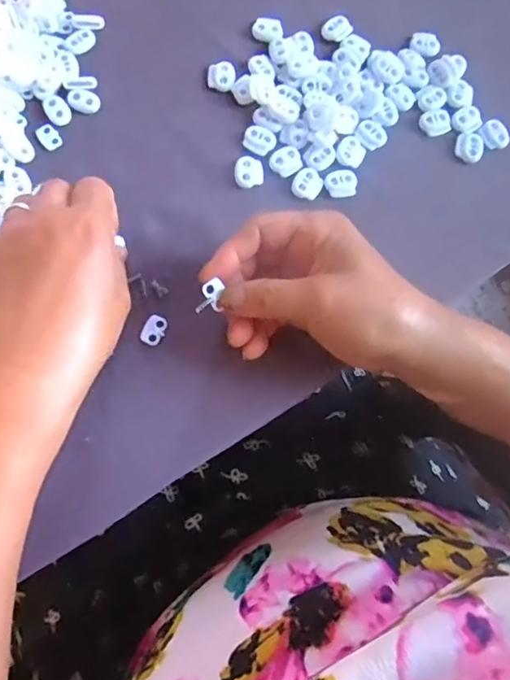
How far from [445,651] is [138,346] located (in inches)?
8.97

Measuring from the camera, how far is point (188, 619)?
0.314 metres

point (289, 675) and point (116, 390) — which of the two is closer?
point (289, 675)

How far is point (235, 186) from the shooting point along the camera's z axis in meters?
0.375

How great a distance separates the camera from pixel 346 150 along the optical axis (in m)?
0.381

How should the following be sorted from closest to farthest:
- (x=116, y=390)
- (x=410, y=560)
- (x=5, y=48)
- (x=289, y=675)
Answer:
1. (x=289, y=675)
2. (x=410, y=560)
3. (x=116, y=390)
4. (x=5, y=48)

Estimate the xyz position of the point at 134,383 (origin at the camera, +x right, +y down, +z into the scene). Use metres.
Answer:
(-0.075, 0.027, 0.339)

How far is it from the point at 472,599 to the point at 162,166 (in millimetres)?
312

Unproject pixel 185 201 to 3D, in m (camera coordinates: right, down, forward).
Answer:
(-0.048, -0.095, 0.372)

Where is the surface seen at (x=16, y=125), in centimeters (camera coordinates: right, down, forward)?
(-16.1, -14.5, 36.4)

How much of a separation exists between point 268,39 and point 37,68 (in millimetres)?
167

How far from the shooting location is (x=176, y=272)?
356mm

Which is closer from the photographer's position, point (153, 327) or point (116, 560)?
point (153, 327)

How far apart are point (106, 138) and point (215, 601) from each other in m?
0.306

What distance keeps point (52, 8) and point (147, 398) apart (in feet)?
0.954

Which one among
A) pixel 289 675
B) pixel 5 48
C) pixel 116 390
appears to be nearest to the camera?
pixel 289 675

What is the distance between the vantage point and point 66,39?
38.4 centimetres

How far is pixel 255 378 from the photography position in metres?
0.345

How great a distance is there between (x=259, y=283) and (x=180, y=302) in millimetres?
72

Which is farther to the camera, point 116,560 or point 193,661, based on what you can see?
point 116,560

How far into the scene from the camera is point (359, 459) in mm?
432

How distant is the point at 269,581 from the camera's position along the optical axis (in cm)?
30.1

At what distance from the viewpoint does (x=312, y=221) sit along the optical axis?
0.301 m
